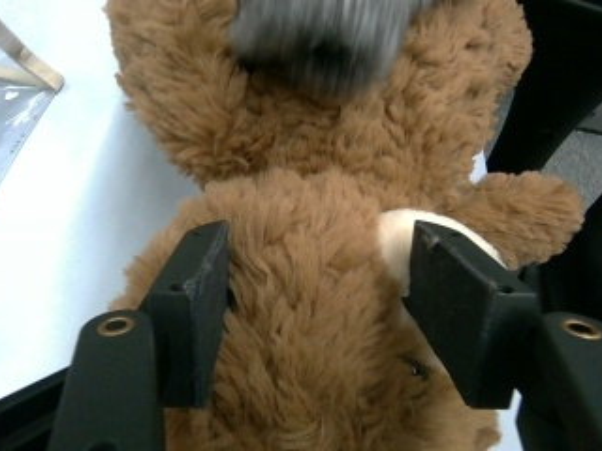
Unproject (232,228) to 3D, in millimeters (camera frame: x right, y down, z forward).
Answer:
(-18, 1, 105)

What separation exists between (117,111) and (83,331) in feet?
0.697

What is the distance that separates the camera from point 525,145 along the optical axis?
44.0 cm

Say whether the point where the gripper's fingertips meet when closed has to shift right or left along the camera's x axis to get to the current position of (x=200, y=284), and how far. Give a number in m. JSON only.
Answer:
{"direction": "left", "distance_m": 0.023}

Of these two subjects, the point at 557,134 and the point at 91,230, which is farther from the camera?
the point at 557,134

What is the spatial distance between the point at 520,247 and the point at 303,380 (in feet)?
0.432

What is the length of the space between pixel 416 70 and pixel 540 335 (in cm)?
10.8

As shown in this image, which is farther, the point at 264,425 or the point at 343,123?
the point at 343,123

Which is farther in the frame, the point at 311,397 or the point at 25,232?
the point at 25,232

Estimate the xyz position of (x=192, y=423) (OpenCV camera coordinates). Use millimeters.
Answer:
(-25, 46, 93)

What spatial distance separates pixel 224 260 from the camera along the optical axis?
9.6cm

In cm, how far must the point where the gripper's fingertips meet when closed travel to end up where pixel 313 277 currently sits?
0.8

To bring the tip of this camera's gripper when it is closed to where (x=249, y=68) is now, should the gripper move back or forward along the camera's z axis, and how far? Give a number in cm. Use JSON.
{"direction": "forward", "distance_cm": 2.3}

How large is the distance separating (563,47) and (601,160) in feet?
3.383

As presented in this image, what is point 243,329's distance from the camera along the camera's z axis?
0.319 ft

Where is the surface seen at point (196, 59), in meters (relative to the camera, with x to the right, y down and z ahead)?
(-0.035, -0.056, 0.134)

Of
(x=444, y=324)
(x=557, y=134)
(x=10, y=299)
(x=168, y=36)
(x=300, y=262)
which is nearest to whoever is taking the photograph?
(x=444, y=324)

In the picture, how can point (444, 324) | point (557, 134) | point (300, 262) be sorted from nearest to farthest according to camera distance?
point (444, 324)
point (300, 262)
point (557, 134)

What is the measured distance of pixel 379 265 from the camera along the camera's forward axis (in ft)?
0.338

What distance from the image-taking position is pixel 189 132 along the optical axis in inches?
5.40

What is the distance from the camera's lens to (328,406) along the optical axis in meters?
0.097

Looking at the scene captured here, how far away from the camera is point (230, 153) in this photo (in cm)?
13.9

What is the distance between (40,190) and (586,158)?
1336 millimetres

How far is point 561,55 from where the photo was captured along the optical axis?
344 mm

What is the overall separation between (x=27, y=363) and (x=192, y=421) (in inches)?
5.05

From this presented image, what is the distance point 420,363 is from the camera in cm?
9.9

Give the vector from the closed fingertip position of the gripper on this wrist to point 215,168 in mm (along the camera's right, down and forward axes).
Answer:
(-35, -27, 27)
